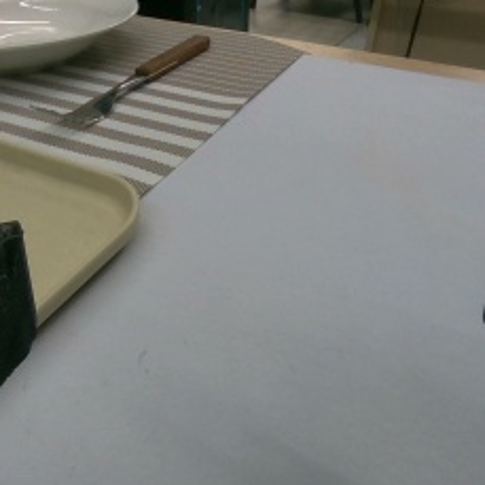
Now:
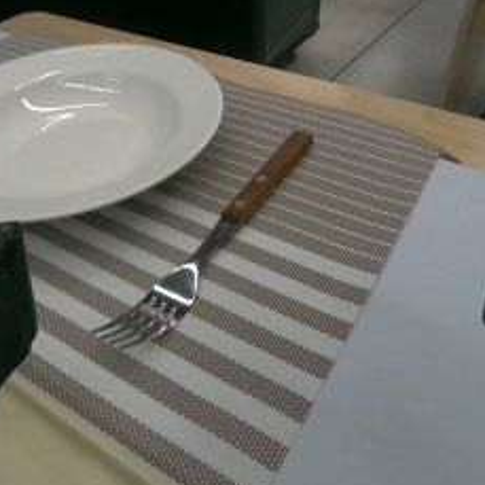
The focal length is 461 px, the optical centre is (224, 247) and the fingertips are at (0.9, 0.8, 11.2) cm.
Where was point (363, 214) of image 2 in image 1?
[242, 76]
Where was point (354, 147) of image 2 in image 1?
[241, 48]
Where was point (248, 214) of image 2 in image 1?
[156, 74]
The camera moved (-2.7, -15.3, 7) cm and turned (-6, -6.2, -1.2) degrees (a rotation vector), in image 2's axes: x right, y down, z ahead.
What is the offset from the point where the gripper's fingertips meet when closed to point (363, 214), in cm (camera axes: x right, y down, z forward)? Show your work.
Match in image 1: (242, 76)
Lens distortion: small
Without the rotation = (242, 76) rotated by (6, 6.2, 1.2) degrees = (299, 17)
Disparity in y = 17 - 214 = -197 px
Pixels from centre = 17 - 247 = -230 px
Depth = (focal length × move down - pixels from centre × move ahead) / disparity = (461 × (-15.3) - (-230) × 7) / (-197) = (-7053.3 - (-1610)) / (-197) = -5443.3 / (-197) = 27.6 cm
Right of the camera = (x - centre x) × depth / focal length = (363 - 224) × 27.6 / 461 = 8.3 cm
Down from the camera = (y - centre y) × depth / focal length = (214 - 247) × 27.6 / 461 = -2.0 cm
Offset = (right, down, depth) - fingertips = (8.3, -2.0, 27.6) - (0.9, 0.8, 11.2) = (7.4, -2.8, 16.4) cm
If I closed now, would that point be between the fingertips? no
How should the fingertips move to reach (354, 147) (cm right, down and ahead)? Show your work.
Match in image 1: (241, 48)
Lens distortion: small
Without the rotation = (241, 48) rotated by (6, 6.2, 1.2) degrees = (299, -14)
Disparity in y = -14 - 147 = -161 px
Pixels from centre = -14 - 247 = -261 px
Depth = (focal length × move down - pixels from centre × move ahead) / disparity = (461 × (-15.3) - (-261) × 7) / (-161) = (-7053.3 - (-1827)) / (-161) = -5226.3 / (-161) = 32.5 cm
Right of the camera = (x - centre x) × depth / focal length = (354 - 224) × 32.5 / 461 = 9.2 cm
Down from the camera = (y - centre y) × depth / focal length = (147 - 247) × 32.5 / 461 = -7.0 cm
Offset = (right, down, depth) - fingertips = (9.2, -7.0, 32.5) - (0.9, 0.8, 11.2) = (8.3, -7.8, 21.3) cm
If I closed now, would that point be between the fingertips? no
